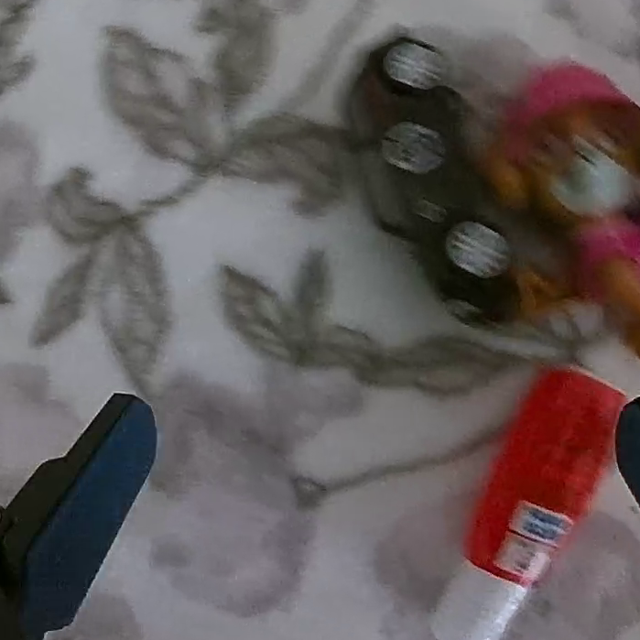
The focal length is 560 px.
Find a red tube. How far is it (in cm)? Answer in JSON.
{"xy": [545, 478], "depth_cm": 11.7}
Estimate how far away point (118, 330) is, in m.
0.135
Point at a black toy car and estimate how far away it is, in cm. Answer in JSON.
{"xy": [428, 193], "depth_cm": 11.9}
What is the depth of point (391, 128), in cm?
12.4
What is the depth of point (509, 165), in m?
0.134
